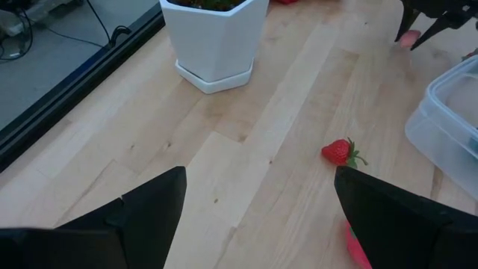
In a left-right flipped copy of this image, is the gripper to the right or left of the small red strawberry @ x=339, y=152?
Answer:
right
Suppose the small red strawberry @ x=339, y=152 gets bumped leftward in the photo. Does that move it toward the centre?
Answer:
yes
